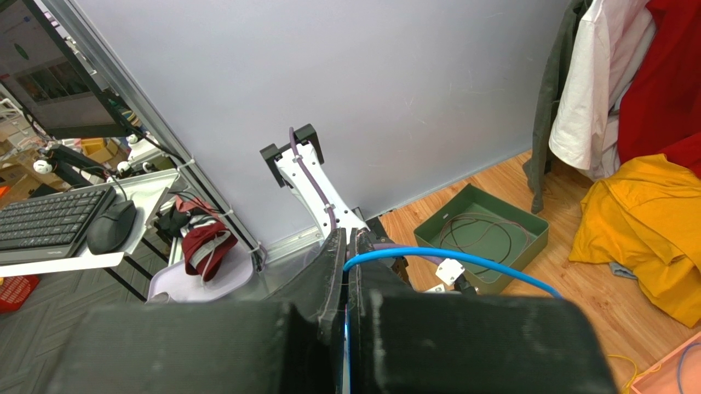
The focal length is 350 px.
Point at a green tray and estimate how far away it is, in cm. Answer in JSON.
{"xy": [473, 201], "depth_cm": 83.7}
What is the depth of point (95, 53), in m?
0.606
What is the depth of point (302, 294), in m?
0.079
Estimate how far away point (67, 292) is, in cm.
253.0
